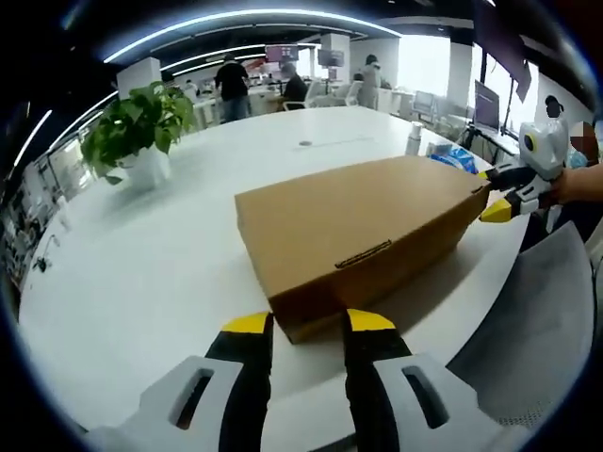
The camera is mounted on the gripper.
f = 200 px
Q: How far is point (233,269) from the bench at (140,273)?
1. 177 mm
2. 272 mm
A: 1
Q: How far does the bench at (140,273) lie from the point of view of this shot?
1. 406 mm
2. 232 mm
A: 2
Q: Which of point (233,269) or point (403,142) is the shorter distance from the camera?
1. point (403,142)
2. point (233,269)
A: 2
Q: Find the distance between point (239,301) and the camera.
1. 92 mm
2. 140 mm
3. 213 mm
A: 3
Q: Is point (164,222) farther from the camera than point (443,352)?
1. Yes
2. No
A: 1
